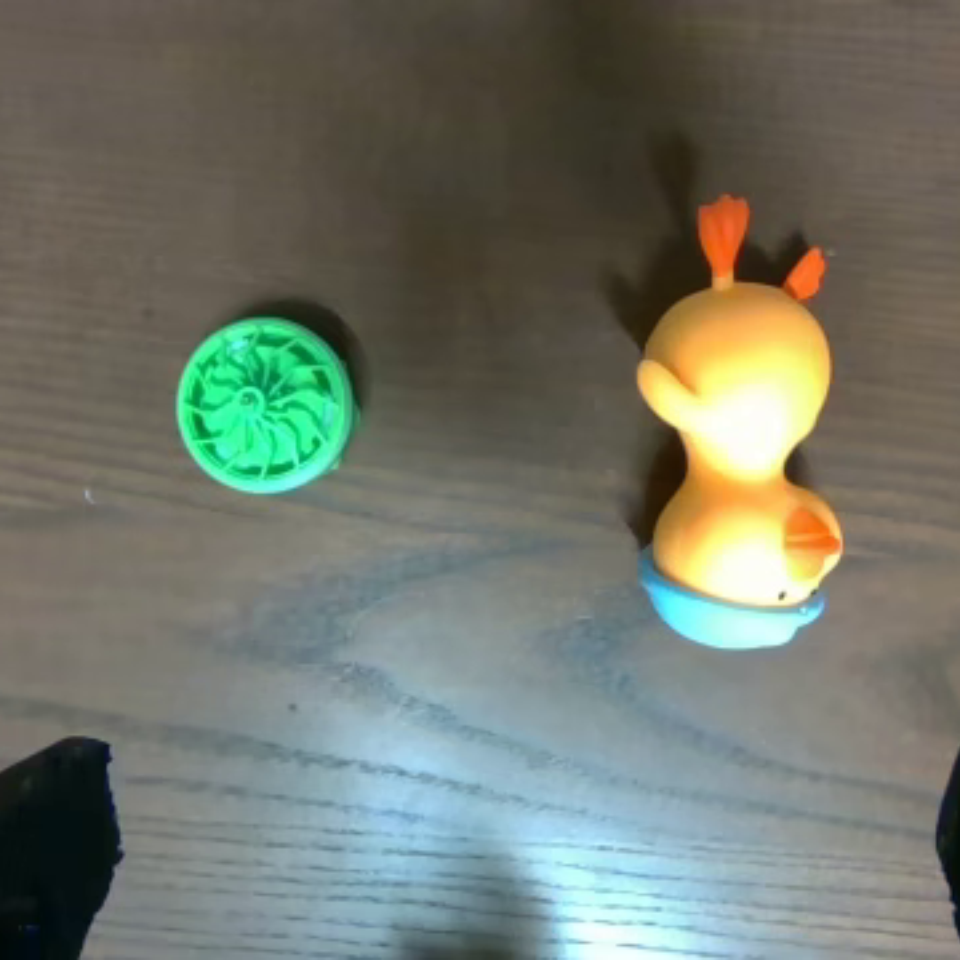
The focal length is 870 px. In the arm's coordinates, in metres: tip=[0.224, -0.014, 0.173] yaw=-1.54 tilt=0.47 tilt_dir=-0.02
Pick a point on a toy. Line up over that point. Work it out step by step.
Toy: pixel (742, 550)
Where the gripper would land: (499, 595)
Gap right in the picture ≈ 0.065 m
Gap up in the picture ≈ 0.018 m
Picture right, in the arm's axes = (cos(yaw), sin(yaw)) = (cos(-1.54), sin(-1.54)) = (0.031, -1.000)
Picture up, in the arm's axes = (-sin(yaw), cos(yaw)) = (1.000, 0.031)
Move = gap right × picture right + gap up × picture up = 0.065 × (0.031, -1.000) + 0.018 × (1.000, 0.031) = (0.020, -0.064) m
New position = tip + move = (0.224, -0.014) + (0.020, -0.064) = (0.244, -0.078) m
Distance to move = √(0.020² + (-0.064)²) = 0.067 m
Lined up already (within 0.02 m)? 0.067 ≥ 0.02, so no
